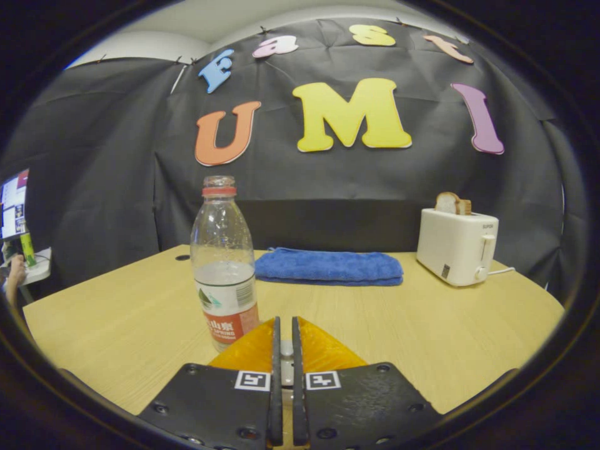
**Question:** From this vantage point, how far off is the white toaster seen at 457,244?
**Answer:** 31.2 centimetres

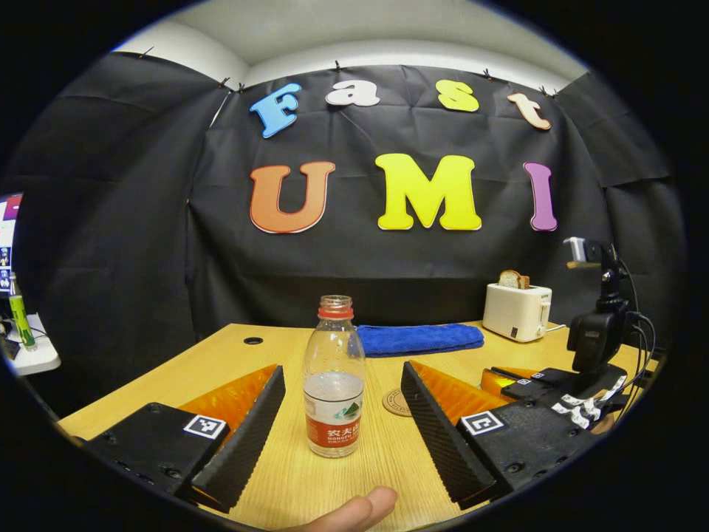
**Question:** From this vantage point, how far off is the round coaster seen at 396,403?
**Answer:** 28.6 centimetres

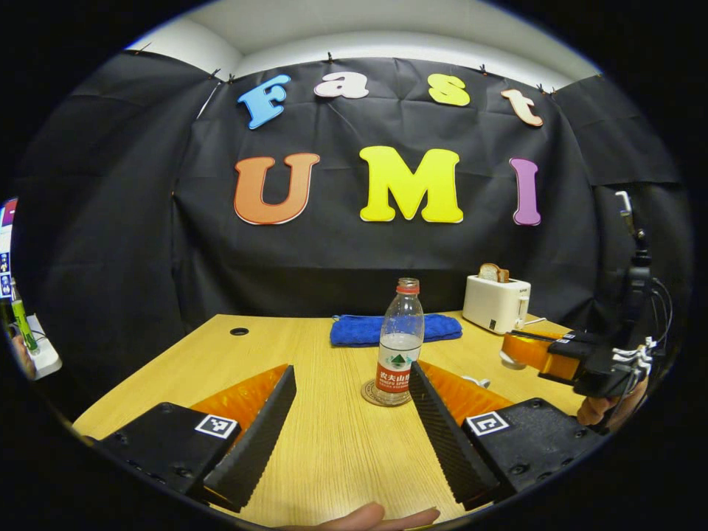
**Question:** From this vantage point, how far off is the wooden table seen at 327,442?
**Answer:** 20.2 centimetres

